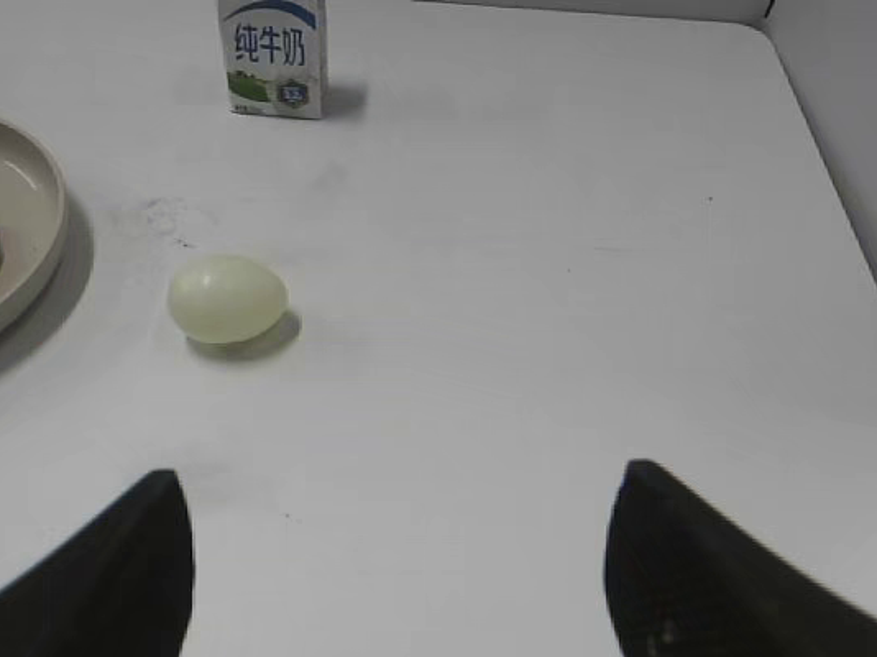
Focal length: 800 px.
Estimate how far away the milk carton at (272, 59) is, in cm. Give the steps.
Real size ≈ 6.7 cm
Edge pixels: (224, 59), (326, 59)
Size in pixels = 326 - 224 = 102 px
Distance = focal length × real size / size in pixels = 800 × 6.7 / 102 = 52.5 cm
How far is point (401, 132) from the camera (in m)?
0.54
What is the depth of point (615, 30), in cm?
61.7
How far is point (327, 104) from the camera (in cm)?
55.5
